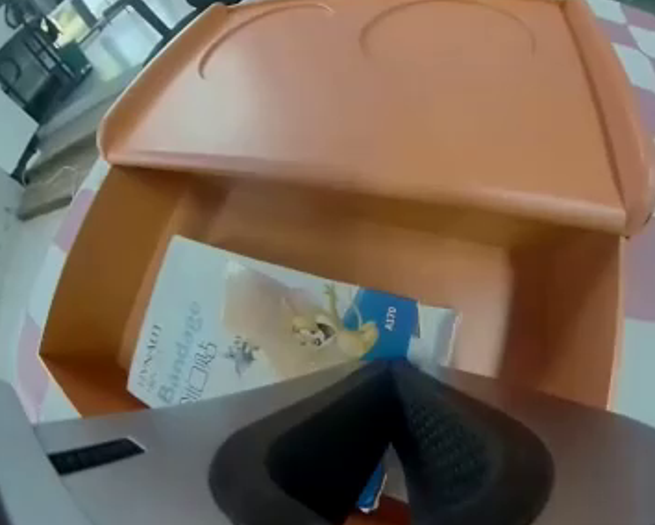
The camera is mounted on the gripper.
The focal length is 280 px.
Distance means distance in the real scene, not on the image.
Q: distance from the point at x=258, y=328 to the point at x=587, y=134?
A: roughly 149 millimeters
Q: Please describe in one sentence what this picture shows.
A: A gripper with dark fingertips is positioned over an open orange box containing a mostly white printed package with a blue section, resting on a checkered surface.
Q: whats closer to the camera the small package at x=284, y=322 or the point at x=587, y=134
A: It's the point at x=587, y=134.
Q: Work out whether the point at x=306, y=178 or the point at x=520, y=209 is the more distant one.
A: Probably the point at x=306, y=178.
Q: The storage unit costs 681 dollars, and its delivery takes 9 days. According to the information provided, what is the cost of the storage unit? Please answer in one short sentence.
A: The storage unit costs 681 dollars.
Q: Report the point-to-point distance between the point at x=520, y=209 and the small package at x=284, y=322.
A: About 101 millimeters, straight-line.
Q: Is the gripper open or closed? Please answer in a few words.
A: Closed or nearly closed.
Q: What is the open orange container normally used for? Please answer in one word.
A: Storage.
